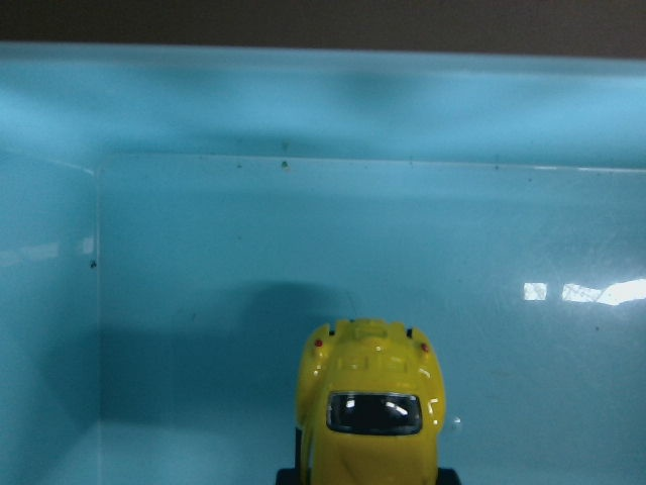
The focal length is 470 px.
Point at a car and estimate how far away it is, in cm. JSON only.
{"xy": [370, 403], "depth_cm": 12.0}
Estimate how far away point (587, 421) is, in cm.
19.6
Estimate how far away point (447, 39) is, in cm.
18.8
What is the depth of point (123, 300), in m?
0.197
